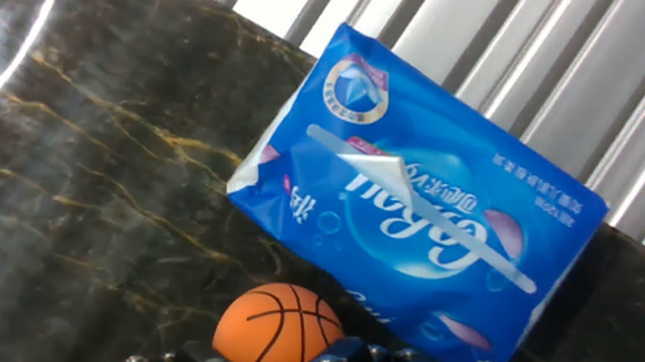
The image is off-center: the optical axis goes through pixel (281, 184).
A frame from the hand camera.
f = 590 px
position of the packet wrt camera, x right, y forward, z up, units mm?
45, 240, -1
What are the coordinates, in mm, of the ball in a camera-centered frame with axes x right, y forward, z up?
-1, 244, -59
